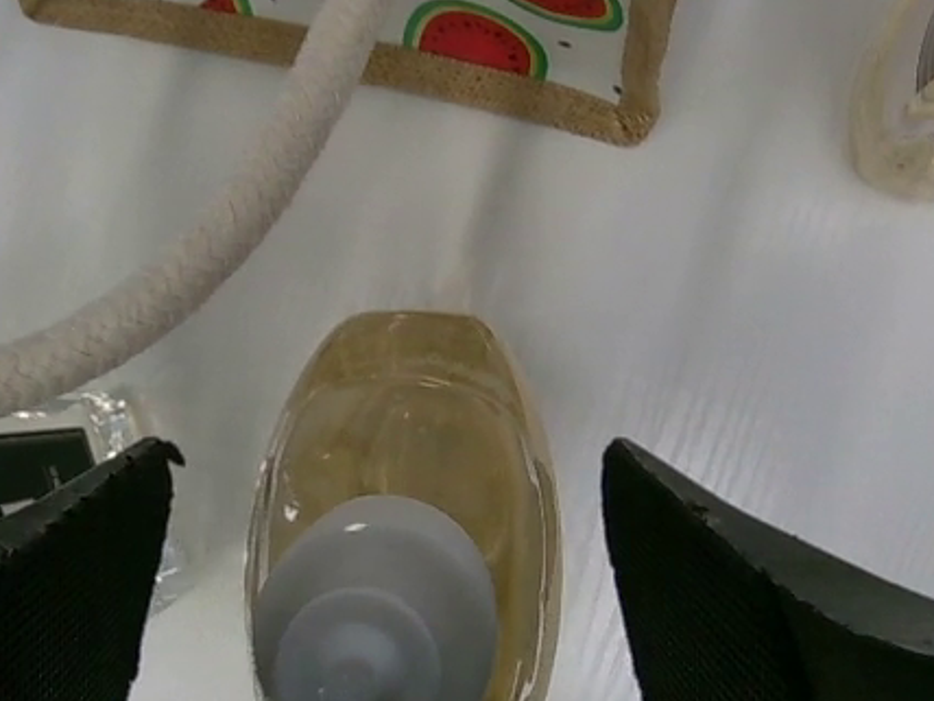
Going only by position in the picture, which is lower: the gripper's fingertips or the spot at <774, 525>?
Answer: the spot at <774, 525>
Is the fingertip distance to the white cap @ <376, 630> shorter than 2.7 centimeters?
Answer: no
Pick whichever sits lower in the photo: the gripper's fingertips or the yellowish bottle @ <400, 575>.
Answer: the yellowish bottle @ <400, 575>
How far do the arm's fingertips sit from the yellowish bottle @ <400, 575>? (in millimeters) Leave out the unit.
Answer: 45
